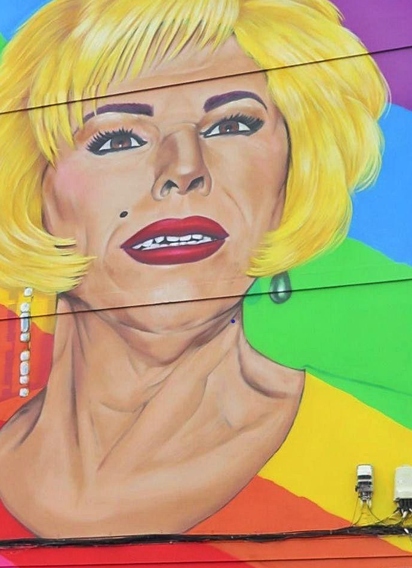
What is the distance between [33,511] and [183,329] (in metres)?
2.40

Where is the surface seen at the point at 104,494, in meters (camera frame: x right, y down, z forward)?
(-0.99, 2.07, 10.41)

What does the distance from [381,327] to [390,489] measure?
1622mm

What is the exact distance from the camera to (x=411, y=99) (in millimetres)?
11332

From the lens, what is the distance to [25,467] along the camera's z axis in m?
10.7

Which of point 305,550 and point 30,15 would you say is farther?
point 30,15

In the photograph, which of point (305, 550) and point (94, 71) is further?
point (94, 71)

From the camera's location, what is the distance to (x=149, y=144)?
12.0 m

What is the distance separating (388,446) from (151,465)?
90.3 inches

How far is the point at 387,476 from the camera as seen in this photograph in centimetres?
980

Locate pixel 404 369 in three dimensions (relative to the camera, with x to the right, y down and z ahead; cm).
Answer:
(187, 81, 1024)

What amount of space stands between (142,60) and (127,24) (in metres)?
0.53

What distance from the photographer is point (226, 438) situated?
10345 millimetres

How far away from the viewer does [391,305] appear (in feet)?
34.6

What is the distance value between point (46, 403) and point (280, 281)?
269 cm

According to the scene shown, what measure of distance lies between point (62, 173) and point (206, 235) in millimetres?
1907

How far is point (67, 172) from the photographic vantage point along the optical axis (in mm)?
12066

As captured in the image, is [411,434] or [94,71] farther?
[94,71]

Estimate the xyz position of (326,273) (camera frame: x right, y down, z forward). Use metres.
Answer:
(1.19, -0.10, 10.84)

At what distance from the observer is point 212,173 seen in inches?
456

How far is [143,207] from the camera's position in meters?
11.6
